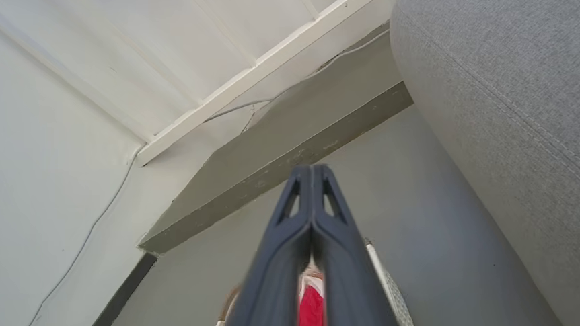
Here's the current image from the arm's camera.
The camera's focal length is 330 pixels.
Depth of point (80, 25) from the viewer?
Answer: Its depth is about 86 centimeters.
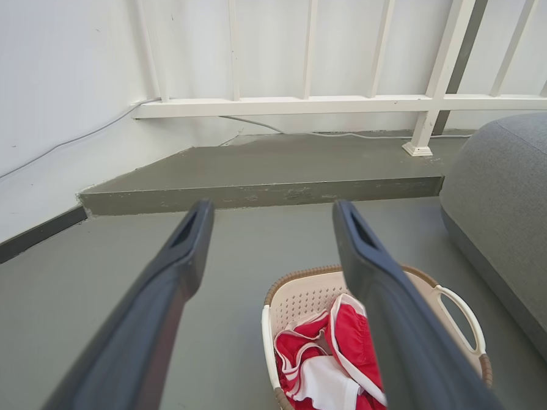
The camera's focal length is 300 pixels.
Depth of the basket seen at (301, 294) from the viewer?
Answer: Its depth is about 51 centimeters.
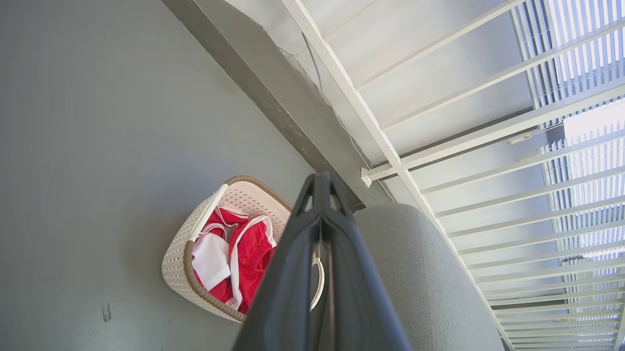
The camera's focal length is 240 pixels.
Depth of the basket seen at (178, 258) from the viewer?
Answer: Its depth is about 34 centimeters.
